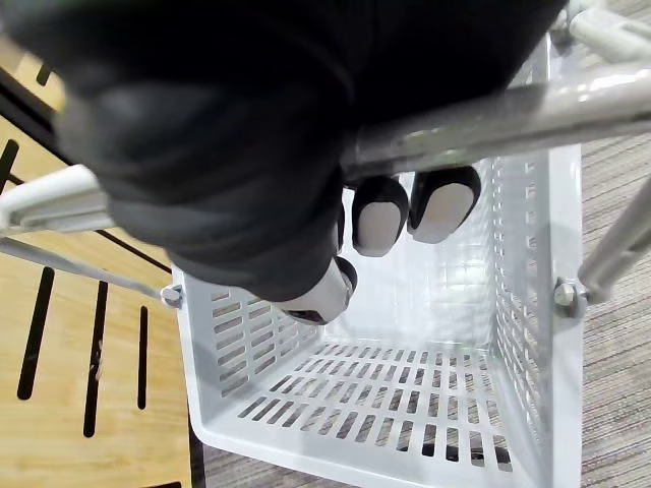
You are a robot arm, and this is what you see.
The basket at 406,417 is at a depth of 25.8 cm.
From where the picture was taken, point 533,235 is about 17.8 cm away.
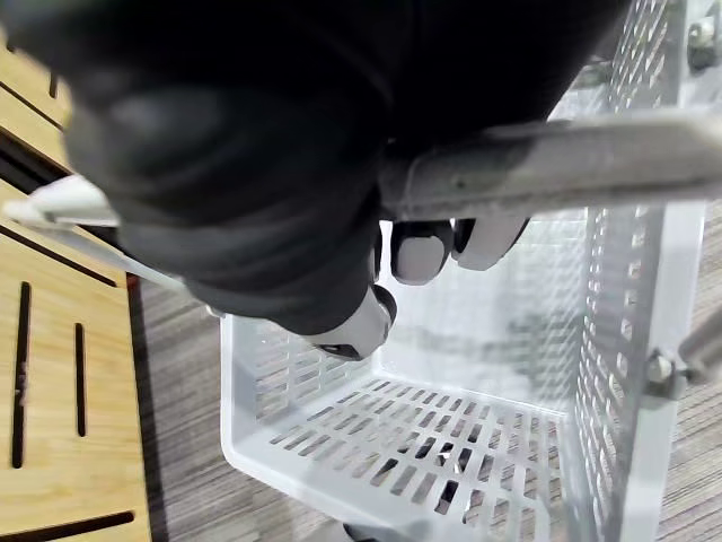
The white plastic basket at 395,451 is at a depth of 27.5 cm.
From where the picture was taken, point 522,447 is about 26.4 cm away.
